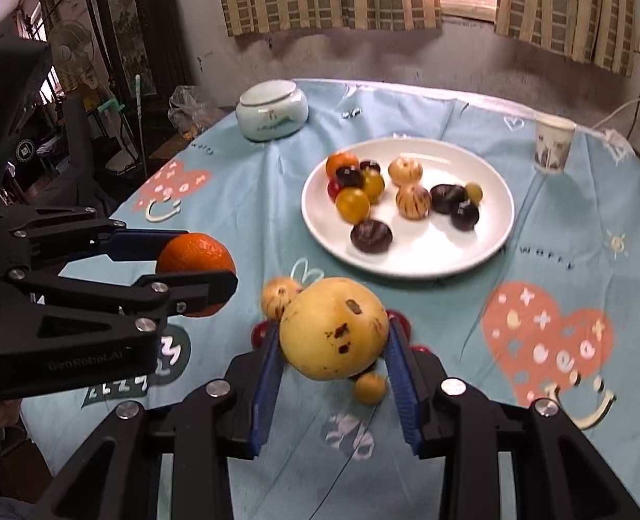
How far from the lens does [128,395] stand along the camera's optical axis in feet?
0.877

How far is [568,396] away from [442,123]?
0.477 metres

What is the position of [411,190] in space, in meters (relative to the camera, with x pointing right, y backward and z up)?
(0.104, -0.344, 0.078)

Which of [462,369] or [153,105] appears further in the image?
[153,105]

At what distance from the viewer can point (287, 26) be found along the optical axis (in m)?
0.991

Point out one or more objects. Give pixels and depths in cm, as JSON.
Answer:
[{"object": "yellow pear", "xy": [334, 329], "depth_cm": 9.5}]

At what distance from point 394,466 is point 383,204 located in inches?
11.58

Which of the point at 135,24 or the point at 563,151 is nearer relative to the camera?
the point at 563,151

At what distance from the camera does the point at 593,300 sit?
245mm

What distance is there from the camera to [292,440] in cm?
23.2

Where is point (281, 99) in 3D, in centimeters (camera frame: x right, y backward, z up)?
(-7.0, -50.0, 27.7)

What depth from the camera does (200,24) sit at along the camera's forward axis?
1184mm

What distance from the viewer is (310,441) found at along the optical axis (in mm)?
230

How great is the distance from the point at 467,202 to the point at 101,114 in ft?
10.269

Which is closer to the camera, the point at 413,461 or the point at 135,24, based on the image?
the point at 413,461

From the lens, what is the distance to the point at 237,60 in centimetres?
127.0

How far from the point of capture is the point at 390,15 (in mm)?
771

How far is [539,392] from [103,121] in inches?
130.23
